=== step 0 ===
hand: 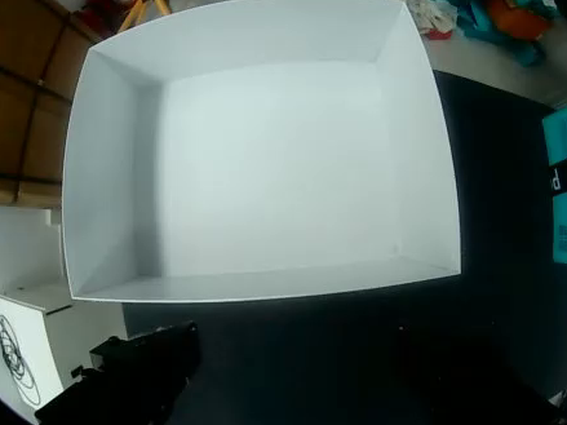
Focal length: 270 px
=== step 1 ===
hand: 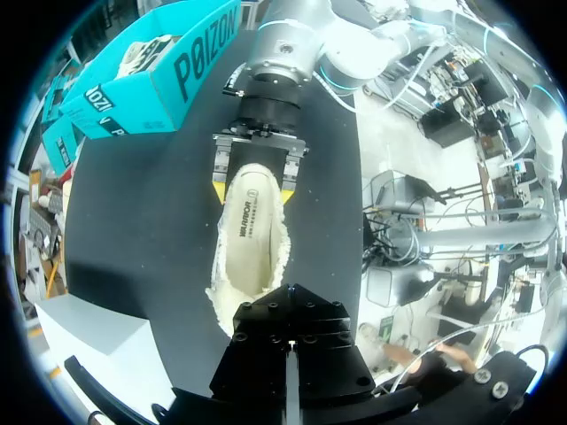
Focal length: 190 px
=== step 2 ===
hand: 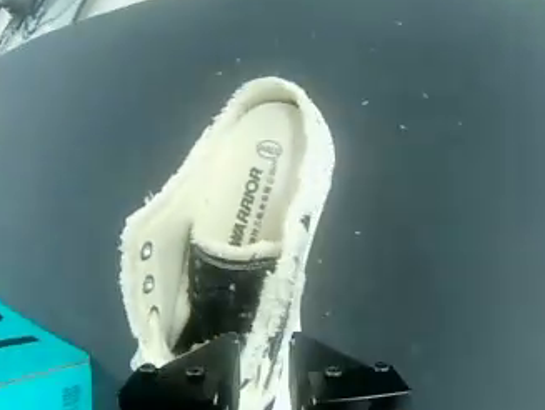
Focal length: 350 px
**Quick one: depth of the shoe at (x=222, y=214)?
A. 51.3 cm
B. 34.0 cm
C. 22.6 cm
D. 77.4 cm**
C. 22.6 cm

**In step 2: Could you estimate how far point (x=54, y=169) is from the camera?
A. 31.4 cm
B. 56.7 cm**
A. 31.4 cm

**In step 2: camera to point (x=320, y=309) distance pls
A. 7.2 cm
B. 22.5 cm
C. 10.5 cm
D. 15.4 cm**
B. 22.5 cm

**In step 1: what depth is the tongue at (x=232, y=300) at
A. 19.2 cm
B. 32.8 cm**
A. 19.2 cm

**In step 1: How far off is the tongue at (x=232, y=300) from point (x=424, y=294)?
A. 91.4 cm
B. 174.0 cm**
A. 91.4 cm

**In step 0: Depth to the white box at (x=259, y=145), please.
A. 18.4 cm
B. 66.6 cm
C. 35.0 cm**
C. 35.0 cm

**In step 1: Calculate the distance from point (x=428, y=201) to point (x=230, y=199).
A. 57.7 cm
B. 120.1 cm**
B. 120.1 cm

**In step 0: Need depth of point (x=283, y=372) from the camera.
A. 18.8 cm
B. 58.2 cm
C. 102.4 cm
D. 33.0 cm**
D. 33.0 cm

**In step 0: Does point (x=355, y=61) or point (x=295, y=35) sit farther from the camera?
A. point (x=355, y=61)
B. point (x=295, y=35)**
A. point (x=355, y=61)

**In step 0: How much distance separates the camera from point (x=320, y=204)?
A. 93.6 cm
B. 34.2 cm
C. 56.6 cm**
B. 34.2 cm

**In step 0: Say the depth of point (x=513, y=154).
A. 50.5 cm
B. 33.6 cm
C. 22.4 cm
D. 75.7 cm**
B. 33.6 cm

